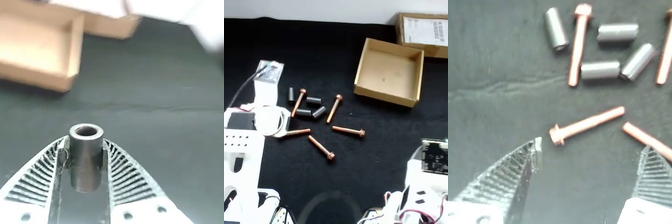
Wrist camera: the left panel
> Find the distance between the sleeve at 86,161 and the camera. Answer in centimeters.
around 12.0 cm
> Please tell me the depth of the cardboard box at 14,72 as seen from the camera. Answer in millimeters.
around 323 mm
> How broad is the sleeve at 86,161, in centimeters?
around 1.9 cm
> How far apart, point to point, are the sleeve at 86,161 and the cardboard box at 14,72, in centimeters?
around 24.8 cm
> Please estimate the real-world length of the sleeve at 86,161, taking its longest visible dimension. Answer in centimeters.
around 4.2 cm
